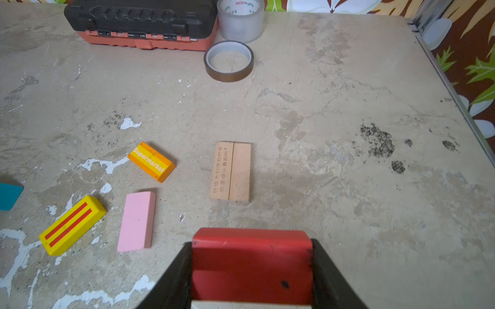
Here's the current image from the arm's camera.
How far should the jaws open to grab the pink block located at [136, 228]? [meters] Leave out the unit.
0.034
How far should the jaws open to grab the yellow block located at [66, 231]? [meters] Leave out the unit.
0.031
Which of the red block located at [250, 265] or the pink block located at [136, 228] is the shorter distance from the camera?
red block
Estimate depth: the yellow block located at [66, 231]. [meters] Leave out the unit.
0.196
